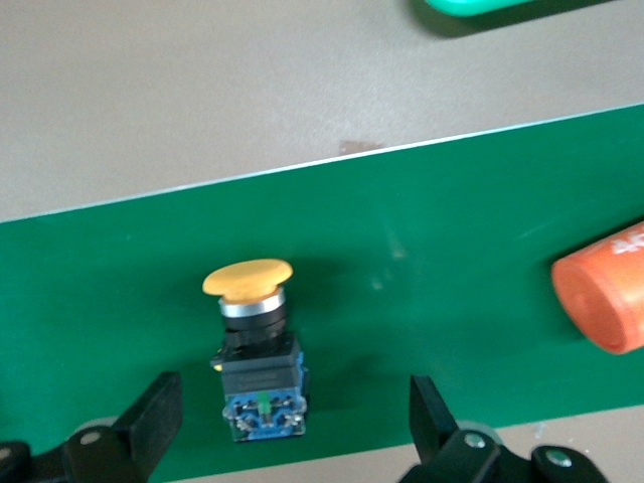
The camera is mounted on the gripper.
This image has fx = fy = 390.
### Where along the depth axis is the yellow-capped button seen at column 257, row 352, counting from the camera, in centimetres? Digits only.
16.8

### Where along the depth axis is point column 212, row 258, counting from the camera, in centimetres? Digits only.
19.0

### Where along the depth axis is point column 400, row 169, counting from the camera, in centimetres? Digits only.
18.4

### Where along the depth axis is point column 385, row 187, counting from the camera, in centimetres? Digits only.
18.5

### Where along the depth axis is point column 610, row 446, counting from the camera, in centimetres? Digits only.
27.6

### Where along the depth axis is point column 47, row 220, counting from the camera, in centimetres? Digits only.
18.8

